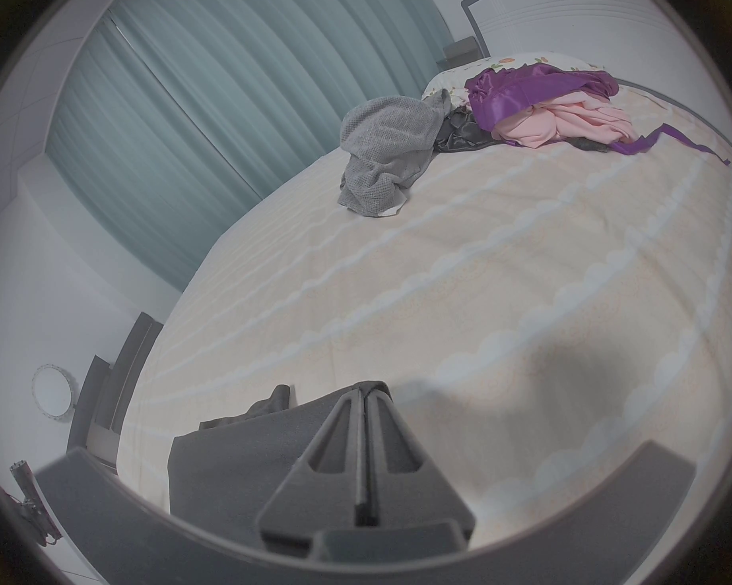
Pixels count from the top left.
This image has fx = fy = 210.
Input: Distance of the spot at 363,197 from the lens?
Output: 23.8 centimetres
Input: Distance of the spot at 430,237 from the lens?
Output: 18.9 centimetres
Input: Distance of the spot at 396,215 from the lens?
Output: 24.2 centimetres
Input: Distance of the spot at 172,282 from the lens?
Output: 175.8 centimetres
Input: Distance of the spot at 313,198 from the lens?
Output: 47.4 centimetres
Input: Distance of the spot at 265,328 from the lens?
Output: 23.9 centimetres
